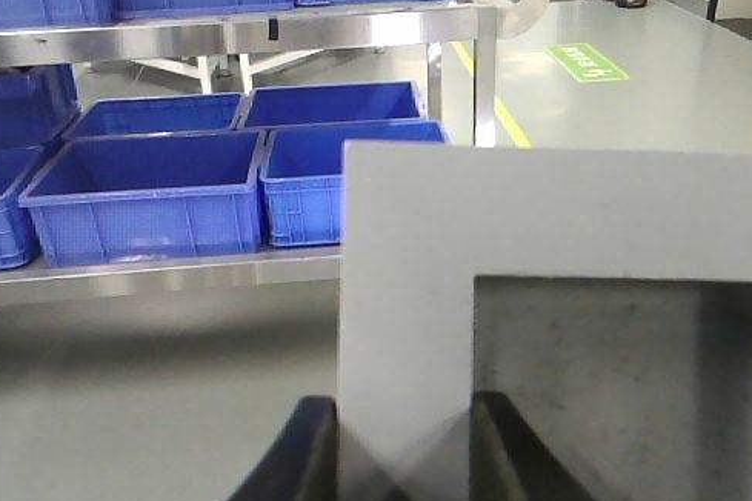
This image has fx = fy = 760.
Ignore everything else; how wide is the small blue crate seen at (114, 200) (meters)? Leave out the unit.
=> 0.45
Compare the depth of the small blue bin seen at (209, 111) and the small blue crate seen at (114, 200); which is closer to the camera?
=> small blue crate
